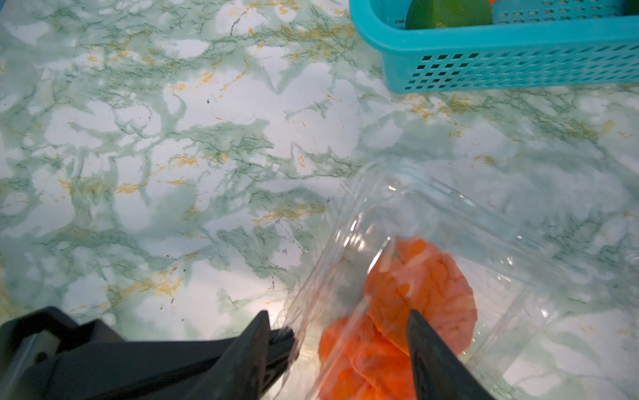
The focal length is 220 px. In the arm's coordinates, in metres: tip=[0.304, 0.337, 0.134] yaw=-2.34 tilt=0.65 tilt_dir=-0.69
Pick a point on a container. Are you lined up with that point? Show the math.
Container: at (400, 207)
Spot straight below the gripper: (339, 277)
Gap right in the image ≈ 0.060 m
Gap up in the image ≈ 0.064 m
Image right, in the arm's axes = (cos(yaw), sin(yaw)) = (cos(-2.34), sin(-2.34)) = (-0.696, -0.718)
Image up, in the arm's axes = (-sin(yaw), cos(yaw)) = (0.718, -0.696)
Move = gap right × image right + gap up × image up = 0.060 × (-0.696, -0.718) + 0.064 × (0.718, -0.696) = (0.004, -0.088) m
Goal = tip + move = (0.304, 0.337) + (0.004, -0.088) = (0.308, 0.249) m
Distance to move = √(0.004² + (-0.088)²) = 0.088 m
Lined up (within 0.02 m)? 0.088 ≥ 0.02, so no
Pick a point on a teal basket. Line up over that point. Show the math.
Teal basket: at (551, 42)
Spot straight below the gripper: (339, 277)
Gap right in the image ≈ 0.123 m
Gap up in the image ≈ 0.137 m
Image right, in the arm's axes = (cos(yaw), sin(yaw)) = (cos(-2.34), sin(-2.34)) = (-0.696, -0.718)
Image up, in the arm's axes = (-sin(yaw), cos(yaw)) = (0.718, -0.696)
Move = gap right × image right + gap up × image up = 0.123 × (-0.696, -0.718) + 0.137 × (0.718, -0.696) = (0.013, -0.184) m
Goal = tip + move = (0.304, 0.337) + (0.013, -0.184) = (0.317, 0.153) m
Distance to move = √(0.013² + (-0.184)²) = 0.184 m
Lined up before moving (within 0.02 m)? 0.184 ≥ 0.02, so no
